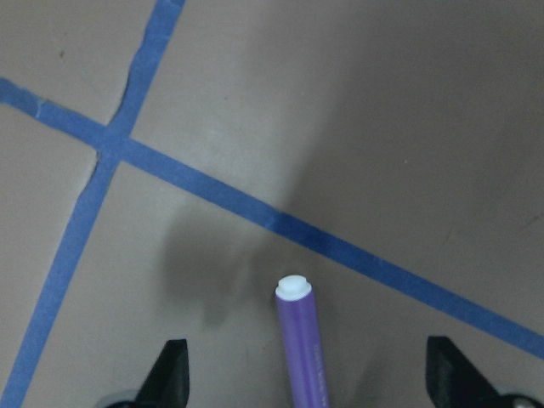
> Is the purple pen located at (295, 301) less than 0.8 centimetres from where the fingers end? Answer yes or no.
No.
